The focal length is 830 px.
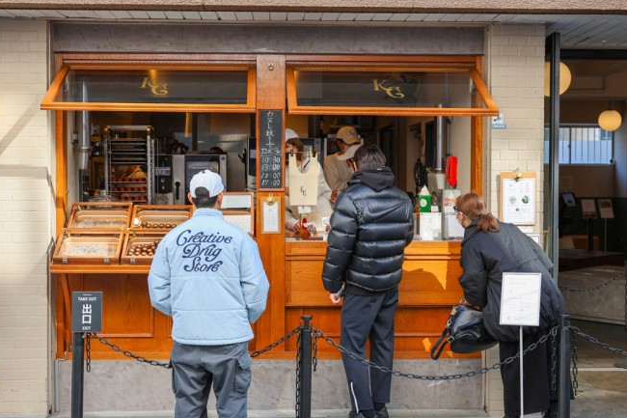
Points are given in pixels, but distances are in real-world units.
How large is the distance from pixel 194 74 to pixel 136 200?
6.79 ft

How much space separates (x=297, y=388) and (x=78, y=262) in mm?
2292

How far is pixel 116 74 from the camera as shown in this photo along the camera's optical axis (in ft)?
25.0

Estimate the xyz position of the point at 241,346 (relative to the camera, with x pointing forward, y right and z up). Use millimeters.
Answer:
(5641, -489, -931)

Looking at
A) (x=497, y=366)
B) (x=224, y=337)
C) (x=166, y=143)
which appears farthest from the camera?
(x=166, y=143)

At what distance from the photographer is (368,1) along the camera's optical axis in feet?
22.6

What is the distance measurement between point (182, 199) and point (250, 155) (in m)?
0.96

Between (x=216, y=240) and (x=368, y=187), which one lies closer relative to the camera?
(x=216, y=240)

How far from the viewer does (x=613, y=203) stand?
16.5 meters

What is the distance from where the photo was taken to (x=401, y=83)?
7750 mm

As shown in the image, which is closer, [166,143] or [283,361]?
[283,361]

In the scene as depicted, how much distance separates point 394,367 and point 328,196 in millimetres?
1843

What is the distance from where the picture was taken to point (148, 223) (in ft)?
25.0

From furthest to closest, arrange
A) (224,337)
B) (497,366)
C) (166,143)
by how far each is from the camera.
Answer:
(166,143) → (497,366) → (224,337)

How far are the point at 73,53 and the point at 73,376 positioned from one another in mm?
3112

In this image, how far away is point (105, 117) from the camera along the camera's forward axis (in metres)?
9.20

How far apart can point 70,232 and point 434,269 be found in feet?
10.8

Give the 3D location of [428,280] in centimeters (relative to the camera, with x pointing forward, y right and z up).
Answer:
(765, 105, -65)

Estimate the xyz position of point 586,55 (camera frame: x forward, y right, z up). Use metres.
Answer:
(8.95, 2.92, 1.64)

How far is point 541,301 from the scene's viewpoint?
668 centimetres

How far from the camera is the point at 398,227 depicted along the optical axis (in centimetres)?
686

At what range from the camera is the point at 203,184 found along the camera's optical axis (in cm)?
579

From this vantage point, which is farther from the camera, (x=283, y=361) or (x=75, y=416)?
(x=283, y=361)
